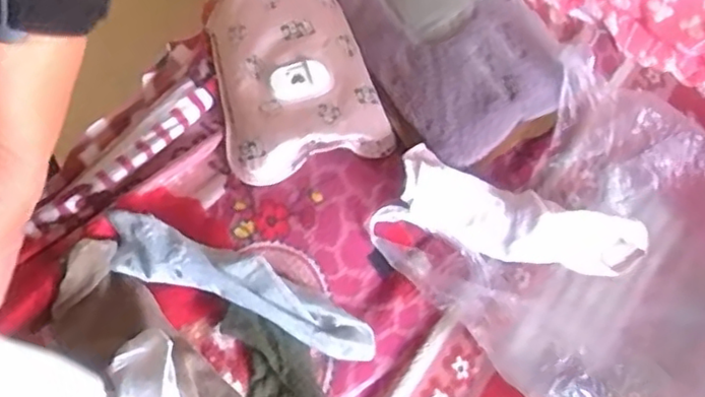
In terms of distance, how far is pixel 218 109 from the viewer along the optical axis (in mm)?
673

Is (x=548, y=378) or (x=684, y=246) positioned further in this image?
(x=684, y=246)

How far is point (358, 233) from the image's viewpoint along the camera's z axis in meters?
0.623

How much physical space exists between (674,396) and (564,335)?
0.303ft

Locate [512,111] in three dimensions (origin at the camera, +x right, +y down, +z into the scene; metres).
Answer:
(0.148, -0.081, 0.642)

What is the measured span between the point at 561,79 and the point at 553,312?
227 mm

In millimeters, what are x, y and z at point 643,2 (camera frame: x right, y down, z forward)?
(329, -222, 797)

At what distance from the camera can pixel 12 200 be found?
0.300 m

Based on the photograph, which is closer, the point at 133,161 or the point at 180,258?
the point at 180,258

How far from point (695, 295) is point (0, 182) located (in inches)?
24.97

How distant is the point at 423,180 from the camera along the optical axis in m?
0.621

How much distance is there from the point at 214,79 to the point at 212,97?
0.020m

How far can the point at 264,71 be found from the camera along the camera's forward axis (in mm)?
663

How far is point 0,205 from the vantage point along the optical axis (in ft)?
0.967

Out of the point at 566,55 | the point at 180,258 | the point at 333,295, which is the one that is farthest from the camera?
the point at 566,55

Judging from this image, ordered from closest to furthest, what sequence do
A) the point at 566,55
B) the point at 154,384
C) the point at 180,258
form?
the point at 154,384 < the point at 180,258 < the point at 566,55

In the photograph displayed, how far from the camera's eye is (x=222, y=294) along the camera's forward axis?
1.775 feet

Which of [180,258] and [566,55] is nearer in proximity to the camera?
[180,258]

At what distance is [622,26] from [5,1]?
0.721 meters

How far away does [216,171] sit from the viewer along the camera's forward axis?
0.650 m

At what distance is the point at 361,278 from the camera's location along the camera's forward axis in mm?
612

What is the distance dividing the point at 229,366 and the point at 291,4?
380 millimetres

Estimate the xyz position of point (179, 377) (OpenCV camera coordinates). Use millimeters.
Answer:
(-128, 132, 477)
